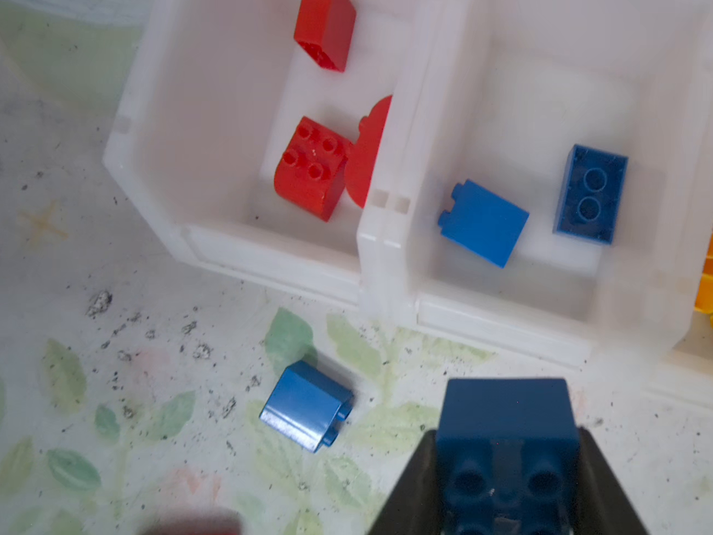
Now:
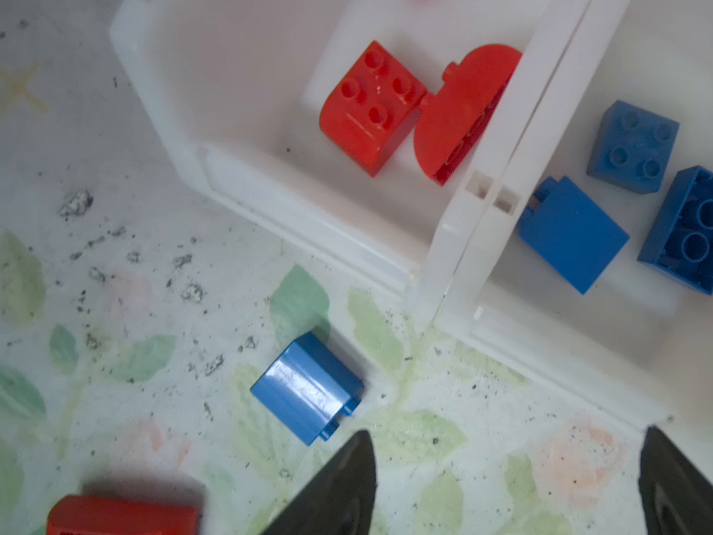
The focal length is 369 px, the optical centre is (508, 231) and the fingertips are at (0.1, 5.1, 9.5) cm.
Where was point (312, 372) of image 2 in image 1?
[306, 391]
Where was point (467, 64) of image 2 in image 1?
[374, 114]
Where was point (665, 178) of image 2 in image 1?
[561, 162]
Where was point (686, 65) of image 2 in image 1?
[560, 69]
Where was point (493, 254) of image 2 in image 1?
[403, 247]
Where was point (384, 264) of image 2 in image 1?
[344, 284]
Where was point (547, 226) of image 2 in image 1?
[463, 221]
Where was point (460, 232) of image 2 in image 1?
[375, 238]
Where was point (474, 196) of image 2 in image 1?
[377, 207]
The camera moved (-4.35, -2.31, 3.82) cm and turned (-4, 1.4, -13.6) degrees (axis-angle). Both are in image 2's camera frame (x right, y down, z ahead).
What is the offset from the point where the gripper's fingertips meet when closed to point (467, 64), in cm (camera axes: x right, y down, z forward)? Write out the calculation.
In image 1: (374, 114)
Lens distortion: small
Without the rotation = (374, 114) rotated by (4, -1.4, 13.6) degrees = (396, 53)
Parallax in x = 396 - 467 = -71 px
Pixels from centre = 396 - 508 = -112 px
Depth = (focal length * move right - pixels from centre * move ahead) / parallax = (369 * (-4.35) - (-112) * 3.82) / (-71) = (-1605.15 - (-427.84)) / (-71) = -1177.31 / (-71) = 16.6 cm
Right of the camera: about -1.8 cm
Down from the camera: about -7.0 cm
Offset = (right, down, depth) - fingertips = (-1.8, -7.0, 16.6) - (0.1, 5.1, 9.5) = (-1.9, -12.1, 7.1) cm
Between the fingers? no
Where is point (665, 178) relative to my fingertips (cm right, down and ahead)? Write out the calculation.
In image 1: (561, 162)
Lens distortion: small
Without the rotation = (561, 162) rotated by (4, -1.4, 13.6) degrees = (571, 149)
Parallax in x = 571 - 665 = -94 px
Pixels from centre = 571 - 508 = 63 px
Depth = (focal length * move right - pixels from centre * move ahead) / parallax = (369 * (-4.35) - 63 * 3.82) / (-94) = (-1605.15 - 240.66) / (-94) = -1845.81 / (-94) = 19.6 cm
Right of the camera: about 8.4 cm
Down from the camera: about -2.6 cm
Offset = (right, down, depth) - fingertips = (8.4, -2.6, 19.6) - (0.1, 5.1, 9.5) = (8.3, -7.7, 10.1) cm
Between the fingers? no
